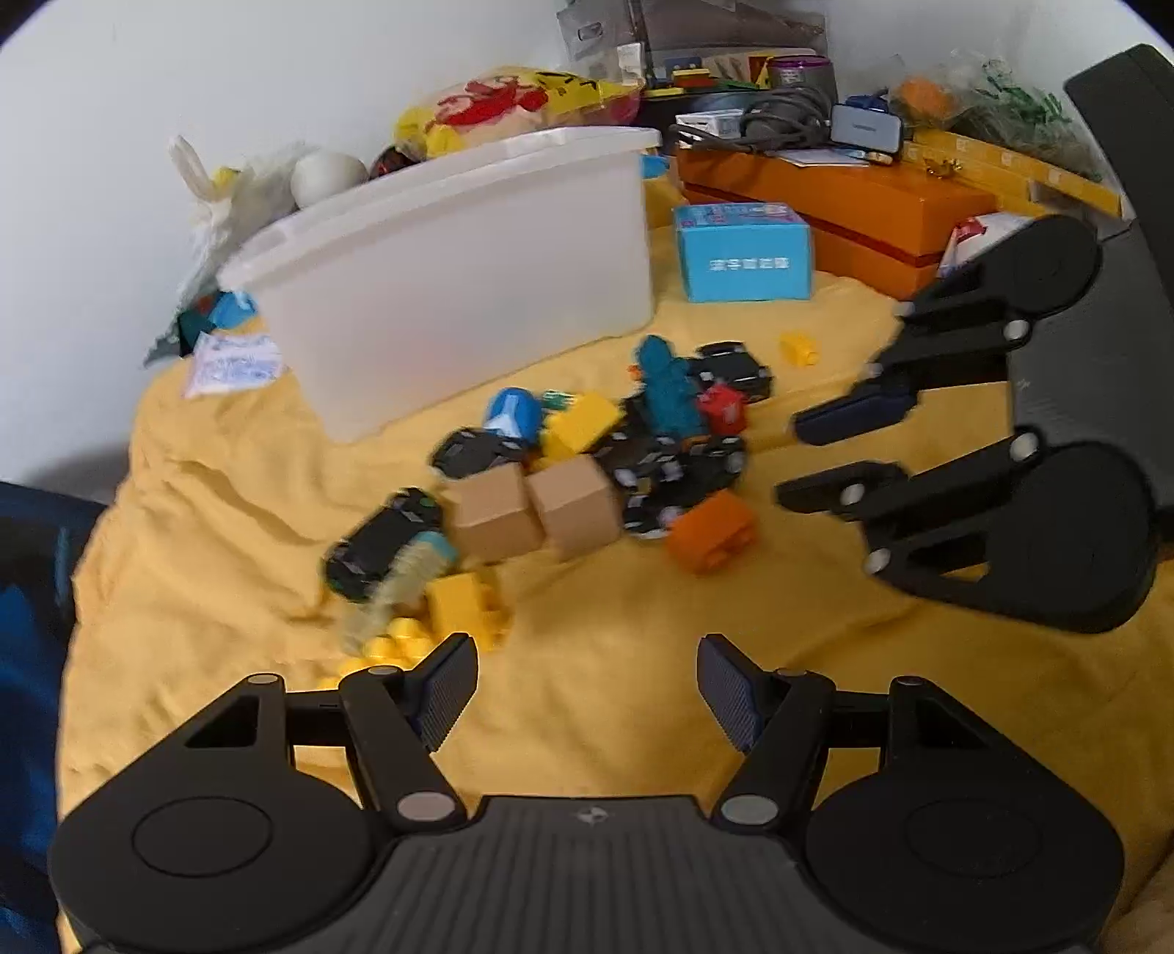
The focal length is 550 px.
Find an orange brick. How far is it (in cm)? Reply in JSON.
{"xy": [710, 530], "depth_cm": 20.9}
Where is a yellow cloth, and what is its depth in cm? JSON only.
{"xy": [221, 558], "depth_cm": 25.6}
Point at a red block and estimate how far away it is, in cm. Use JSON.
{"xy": [723, 409], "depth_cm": 25.2}
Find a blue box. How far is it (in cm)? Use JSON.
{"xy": [742, 254], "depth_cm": 34.8}
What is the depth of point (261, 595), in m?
0.23
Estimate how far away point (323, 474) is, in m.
0.30
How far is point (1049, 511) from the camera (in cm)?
9.5
